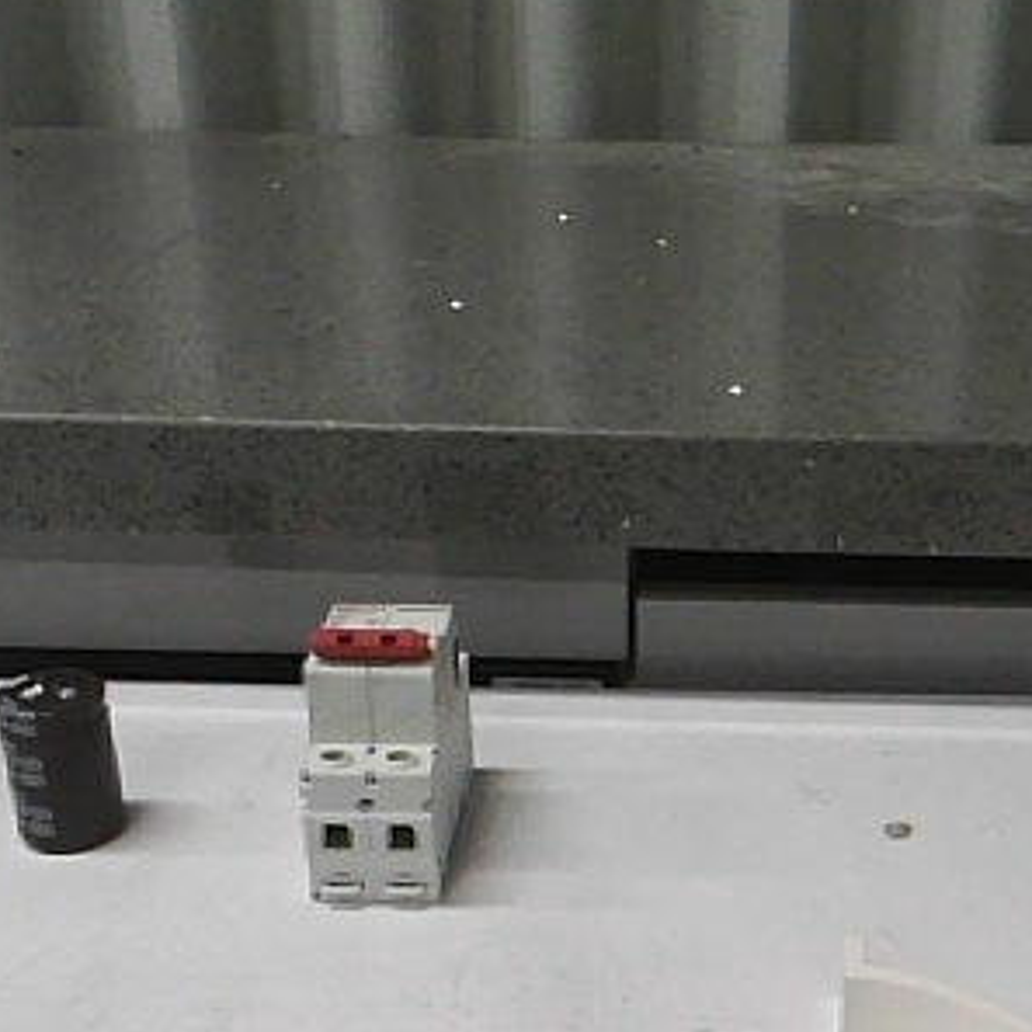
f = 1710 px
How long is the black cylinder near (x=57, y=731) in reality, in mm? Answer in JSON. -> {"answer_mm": 52}
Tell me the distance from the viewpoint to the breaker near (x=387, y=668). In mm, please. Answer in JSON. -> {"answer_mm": 453}
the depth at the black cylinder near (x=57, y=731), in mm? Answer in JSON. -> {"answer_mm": 479}
